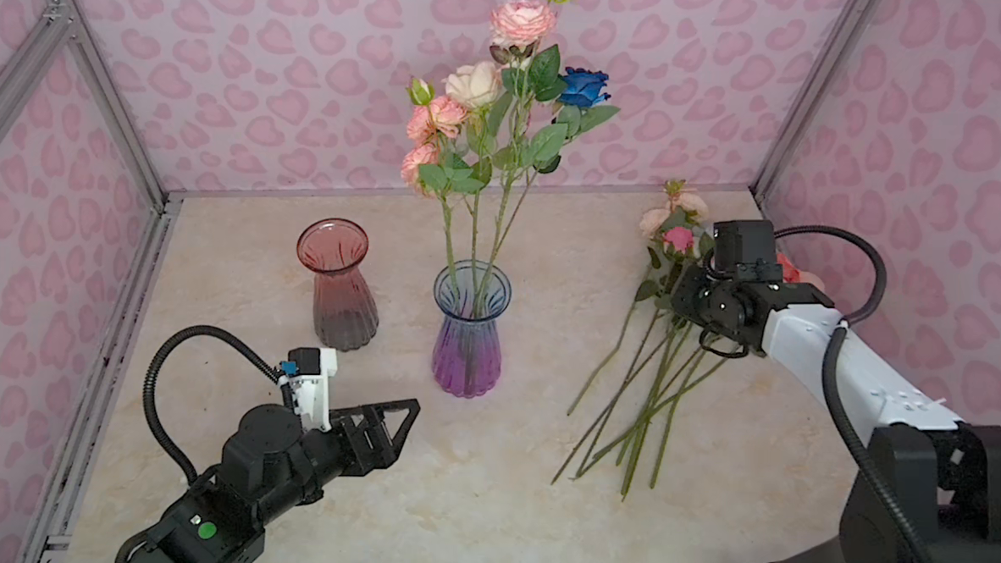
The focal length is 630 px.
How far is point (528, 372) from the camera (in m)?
0.980
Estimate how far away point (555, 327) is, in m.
1.043
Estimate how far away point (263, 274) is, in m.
1.117
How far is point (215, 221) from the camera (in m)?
1.202
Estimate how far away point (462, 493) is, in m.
0.873
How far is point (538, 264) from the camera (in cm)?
112.4
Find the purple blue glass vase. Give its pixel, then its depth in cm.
(472, 295), 87.0 cm
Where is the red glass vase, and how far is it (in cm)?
(345, 317), 93.9 cm
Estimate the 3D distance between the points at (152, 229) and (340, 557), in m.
0.749
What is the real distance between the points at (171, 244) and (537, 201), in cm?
70.0
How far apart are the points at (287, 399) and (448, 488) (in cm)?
33.1
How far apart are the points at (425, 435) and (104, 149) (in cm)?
73.8
